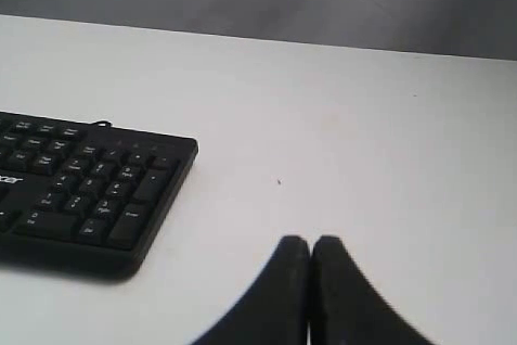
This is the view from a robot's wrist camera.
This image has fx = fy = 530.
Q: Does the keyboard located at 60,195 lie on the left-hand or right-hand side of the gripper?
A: left
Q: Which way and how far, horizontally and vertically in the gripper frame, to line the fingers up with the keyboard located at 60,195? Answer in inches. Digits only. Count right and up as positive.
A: [-6.4, -3.2]
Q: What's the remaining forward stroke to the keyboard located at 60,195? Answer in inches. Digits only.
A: 9.1
